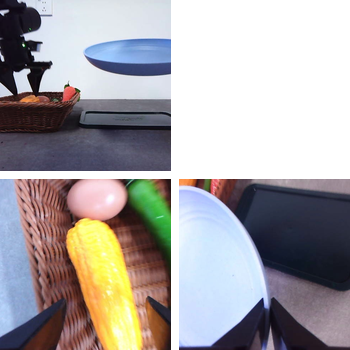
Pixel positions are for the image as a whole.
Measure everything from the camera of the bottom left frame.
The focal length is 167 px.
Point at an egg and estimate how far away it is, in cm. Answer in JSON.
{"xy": [97, 197], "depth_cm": 16.0}
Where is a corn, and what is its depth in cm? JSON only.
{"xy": [104, 320], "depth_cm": 14.0}
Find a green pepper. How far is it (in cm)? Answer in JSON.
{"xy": [163, 235], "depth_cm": 16.8}
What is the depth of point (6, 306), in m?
0.20
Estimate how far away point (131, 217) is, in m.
0.19
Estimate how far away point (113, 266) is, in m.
0.14
